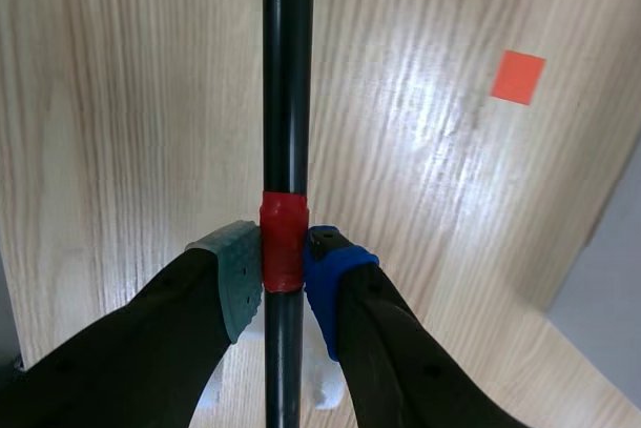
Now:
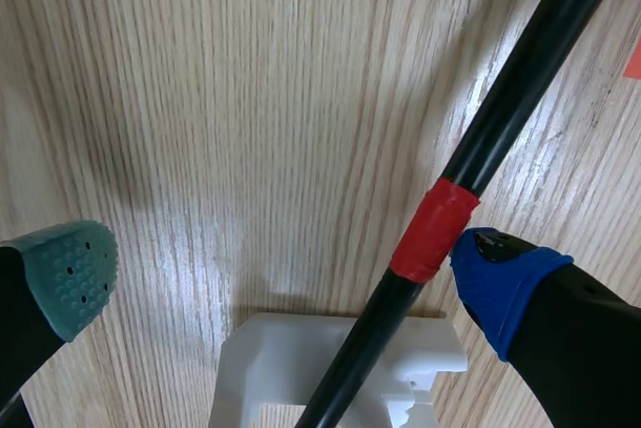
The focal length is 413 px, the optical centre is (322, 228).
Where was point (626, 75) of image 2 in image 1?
[492, 95]
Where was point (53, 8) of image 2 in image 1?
[99, 26]
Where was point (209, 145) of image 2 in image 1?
[205, 131]
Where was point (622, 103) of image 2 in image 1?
[491, 113]
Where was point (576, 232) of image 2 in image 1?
[468, 206]
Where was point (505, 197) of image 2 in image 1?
[418, 177]
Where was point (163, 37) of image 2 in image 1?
[178, 51]
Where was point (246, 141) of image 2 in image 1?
[233, 129]
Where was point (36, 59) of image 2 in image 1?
[80, 61]
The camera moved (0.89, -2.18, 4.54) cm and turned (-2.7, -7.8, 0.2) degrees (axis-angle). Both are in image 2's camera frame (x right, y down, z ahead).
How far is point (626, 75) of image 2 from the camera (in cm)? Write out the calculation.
Match in image 1: (492, 95)
Lens distortion: too large to triangulate
Depth ≈ 11.4 cm
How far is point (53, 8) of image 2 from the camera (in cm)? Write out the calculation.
Match in image 1: (99, 26)
Lens distortion: small
With the camera's turn undone = (99, 26) rotated by (2.7, 7.8, -0.2) degrees = (162, 15)
Disparity in x = 162 - 53 = 109 px
Pixels from centre = 162 - 322 = -160 px
Depth = (focal length * move right - pixels from centre * move ahead) / disparity = (413 * 0.89 - (-160) * 4.54) / 109 = (367.57 - (-726.4)) / 109 = 1093.97 / 109 = 10.0 cm
